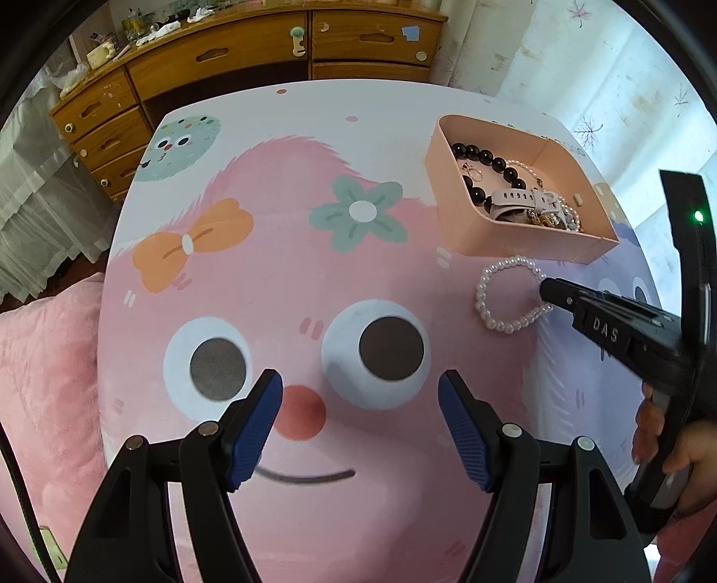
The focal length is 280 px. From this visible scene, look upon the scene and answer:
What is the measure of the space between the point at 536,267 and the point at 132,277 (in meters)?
0.337

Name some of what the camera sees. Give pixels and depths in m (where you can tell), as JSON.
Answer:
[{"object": "pink cushion", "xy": [45, 359]}, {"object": "white pearl bracelet", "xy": [482, 292]}, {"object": "pink box", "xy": [453, 197], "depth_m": 0.180}, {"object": "pale curtain", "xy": [583, 67]}, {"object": "mat", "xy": [314, 269], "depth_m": 0.183}, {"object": "wooden dresser", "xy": [224, 54]}]

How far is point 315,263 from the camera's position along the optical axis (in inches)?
7.27

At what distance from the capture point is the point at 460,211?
17.3 cm

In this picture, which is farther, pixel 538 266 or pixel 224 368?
pixel 538 266

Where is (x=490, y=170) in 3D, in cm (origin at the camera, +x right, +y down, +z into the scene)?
(13.5, -13.6, 23.3)

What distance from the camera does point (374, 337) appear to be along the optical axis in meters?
0.172

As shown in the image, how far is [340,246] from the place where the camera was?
19.1 cm

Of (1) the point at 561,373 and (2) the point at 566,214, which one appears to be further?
(2) the point at 566,214

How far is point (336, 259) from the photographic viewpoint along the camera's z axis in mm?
187

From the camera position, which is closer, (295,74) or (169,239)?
(169,239)

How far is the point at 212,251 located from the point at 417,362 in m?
0.164

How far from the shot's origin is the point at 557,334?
0.183 metres

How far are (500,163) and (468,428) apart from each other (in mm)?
255

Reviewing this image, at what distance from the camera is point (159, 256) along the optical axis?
17.7cm

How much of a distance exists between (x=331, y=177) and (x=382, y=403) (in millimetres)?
177

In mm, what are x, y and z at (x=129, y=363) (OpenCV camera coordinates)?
(-168, 43, 149)

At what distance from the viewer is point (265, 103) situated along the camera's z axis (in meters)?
0.249
